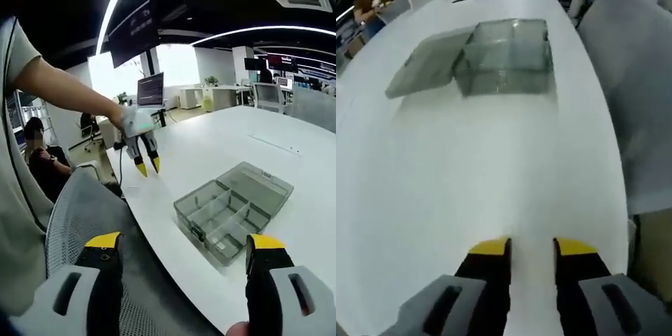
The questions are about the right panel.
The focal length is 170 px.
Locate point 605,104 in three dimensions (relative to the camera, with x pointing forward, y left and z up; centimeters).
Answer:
(18.1, -13.4, 8.7)

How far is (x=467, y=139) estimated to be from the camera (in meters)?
0.186

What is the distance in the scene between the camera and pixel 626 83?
178 millimetres

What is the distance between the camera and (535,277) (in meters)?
0.133

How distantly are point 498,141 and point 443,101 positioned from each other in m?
0.107

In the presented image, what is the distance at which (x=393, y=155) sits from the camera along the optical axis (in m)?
0.196

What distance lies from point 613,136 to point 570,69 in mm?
125

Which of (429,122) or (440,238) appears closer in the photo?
(440,238)

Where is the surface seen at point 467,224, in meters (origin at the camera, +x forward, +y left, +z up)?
(0.157, 0.037, -0.056)

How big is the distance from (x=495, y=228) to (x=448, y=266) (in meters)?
0.069

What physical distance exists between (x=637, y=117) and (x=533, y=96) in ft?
0.468

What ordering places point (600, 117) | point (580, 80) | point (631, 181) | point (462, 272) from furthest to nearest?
1. point (580, 80)
2. point (600, 117)
3. point (631, 181)
4. point (462, 272)

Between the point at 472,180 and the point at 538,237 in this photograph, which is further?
the point at 472,180

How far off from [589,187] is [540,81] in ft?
0.415

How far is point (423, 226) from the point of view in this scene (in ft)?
0.529

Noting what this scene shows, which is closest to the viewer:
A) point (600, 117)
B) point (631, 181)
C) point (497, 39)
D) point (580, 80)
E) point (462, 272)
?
point (462, 272)

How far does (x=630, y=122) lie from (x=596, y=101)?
5.6 cm

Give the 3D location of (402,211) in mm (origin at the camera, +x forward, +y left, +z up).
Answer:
(169, 126, -51)

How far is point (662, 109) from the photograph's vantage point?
12.0 centimetres

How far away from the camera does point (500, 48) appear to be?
0.171 metres

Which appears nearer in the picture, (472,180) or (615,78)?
(472,180)

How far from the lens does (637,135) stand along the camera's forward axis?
0.155 metres

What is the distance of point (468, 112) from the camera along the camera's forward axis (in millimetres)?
198
